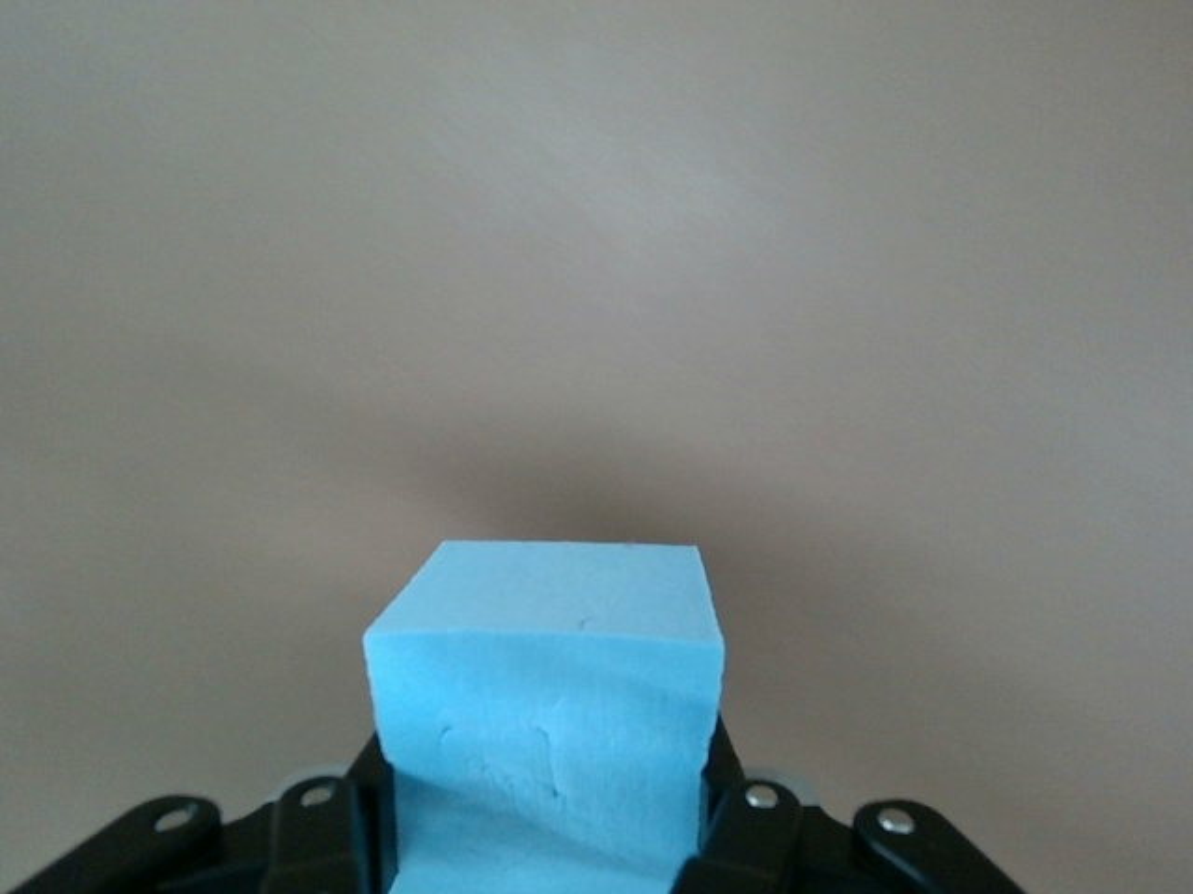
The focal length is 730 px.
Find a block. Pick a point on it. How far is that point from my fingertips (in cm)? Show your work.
Where the fingertips would meet: at (557, 728), depth ≈ 16.4 cm
Block: at (545, 675), depth ≈ 12.9 cm
Forward = object depth - fingertip depth = 12.9 - 16.4 = -3.5 cm
Right of the fingertips ≈ 0.0 cm
Down from the fingertips ≈ -2.3 cm
Straight-line distance = √(forward² + right² + down²) = √((-3.5)² + 0.0² + (-2.3)²) = 4.2 cm
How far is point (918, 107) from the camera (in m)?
0.292
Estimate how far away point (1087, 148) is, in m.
0.292
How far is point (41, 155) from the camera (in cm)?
30.6
